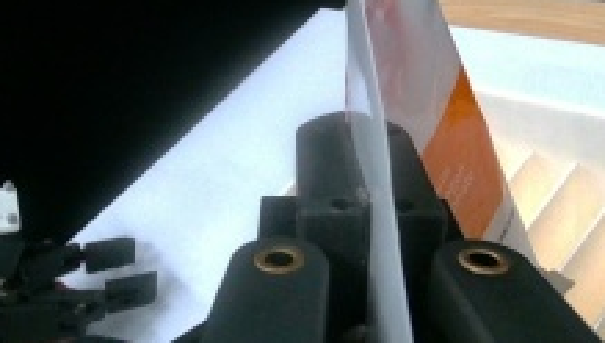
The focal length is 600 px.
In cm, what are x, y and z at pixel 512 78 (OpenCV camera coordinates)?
(15.9, -7.1, 45.5)

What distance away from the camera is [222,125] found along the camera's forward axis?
23.13 inches

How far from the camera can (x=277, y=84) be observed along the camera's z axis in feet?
1.96

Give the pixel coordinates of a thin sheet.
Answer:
(382, 153)

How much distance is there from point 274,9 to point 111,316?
0.92 meters

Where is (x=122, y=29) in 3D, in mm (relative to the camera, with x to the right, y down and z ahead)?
(-327, -260, 1070)

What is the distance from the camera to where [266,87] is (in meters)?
0.60

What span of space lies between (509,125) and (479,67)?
17.3cm

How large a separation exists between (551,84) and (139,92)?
846 millimetres

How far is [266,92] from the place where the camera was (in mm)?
596

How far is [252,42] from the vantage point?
48.63 inches

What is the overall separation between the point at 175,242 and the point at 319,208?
0.43m

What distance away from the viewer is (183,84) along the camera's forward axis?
1.17 meters

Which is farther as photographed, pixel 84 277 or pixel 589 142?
pixel 84 277

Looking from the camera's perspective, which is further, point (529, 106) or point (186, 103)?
point (186, 103)

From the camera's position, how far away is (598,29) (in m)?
0.48

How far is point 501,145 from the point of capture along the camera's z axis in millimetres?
333

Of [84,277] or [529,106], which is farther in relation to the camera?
[84,277]
